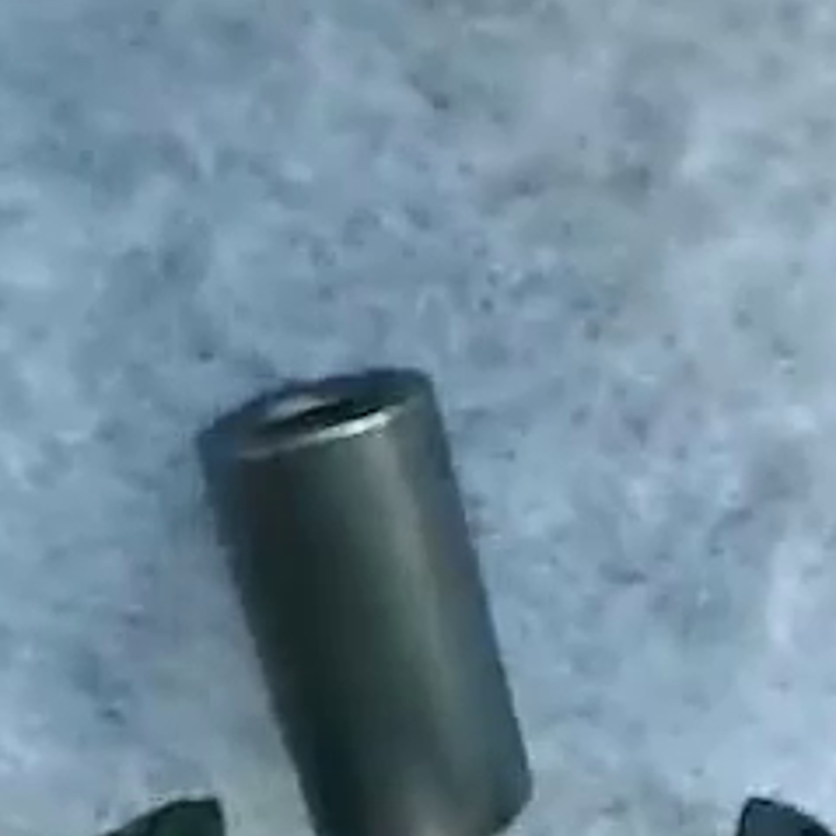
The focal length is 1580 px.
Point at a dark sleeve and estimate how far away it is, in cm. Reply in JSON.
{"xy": [365, 617], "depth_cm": 11.7}
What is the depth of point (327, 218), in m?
0.119
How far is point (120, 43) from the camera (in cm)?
11.4
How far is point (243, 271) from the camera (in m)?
0.120
